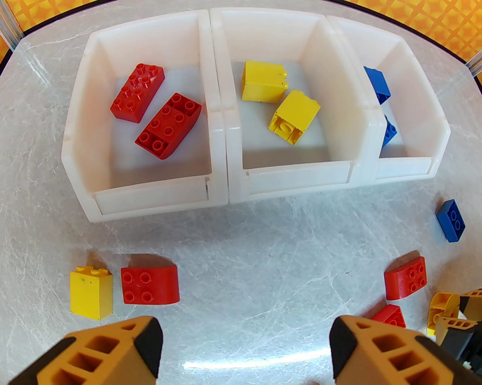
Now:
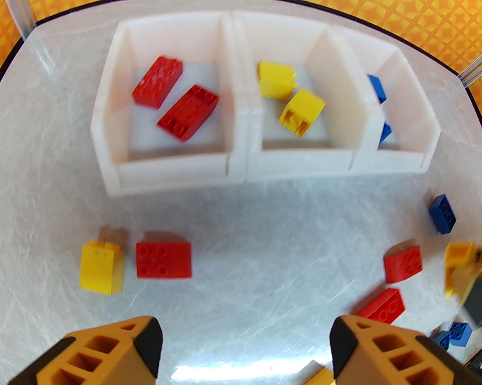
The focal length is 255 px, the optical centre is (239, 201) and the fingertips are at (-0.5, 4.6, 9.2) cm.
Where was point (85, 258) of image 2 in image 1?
[73, 284]
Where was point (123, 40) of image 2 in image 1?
[95, 52]
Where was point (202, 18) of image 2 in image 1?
[178, 20]
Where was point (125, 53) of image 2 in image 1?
[99, 66]
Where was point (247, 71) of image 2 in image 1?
[225, 80]
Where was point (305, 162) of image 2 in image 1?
[296, 178]
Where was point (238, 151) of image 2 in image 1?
[217, 172]
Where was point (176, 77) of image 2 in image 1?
[157, 85]
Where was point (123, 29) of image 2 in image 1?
[94, 41]
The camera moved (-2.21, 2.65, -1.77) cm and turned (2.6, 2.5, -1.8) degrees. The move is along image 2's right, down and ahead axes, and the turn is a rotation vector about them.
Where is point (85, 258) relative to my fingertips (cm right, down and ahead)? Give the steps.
Match in image 1: (73, 284)
Lens distortion: too large to triangulate
Depth by eye ≈ 17.9 cm
Right of the camera ≈ -13.0 cm
Down from the camera ≈ 4.8 cm
From the fingertips = (right, down, depth) - fingertips = (-13.0, 4.8, 17.9) - (-0.5, 4.6, 9.2) = (-12.5, 0.2, 8.7) cm
Would closing now pinch that exact spot? no
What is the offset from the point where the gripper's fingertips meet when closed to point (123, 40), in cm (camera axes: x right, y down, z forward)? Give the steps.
Match in image 1: (95, 52)
Lens distortion: too large to triangulate
Depth by eye ≈ 18.7 cm
Right of the camera ≈ -11.5 cm
Down from the camera ≈ -16.0 cm
From the fingertips = (right, down, depth) - fingertips = (-11.5, -16.0, 18.7) - (-0.5, 4.6, 9.2) = (-11.0, -20.6, 9.5) cm
Would closing now pinch that exact spot? no
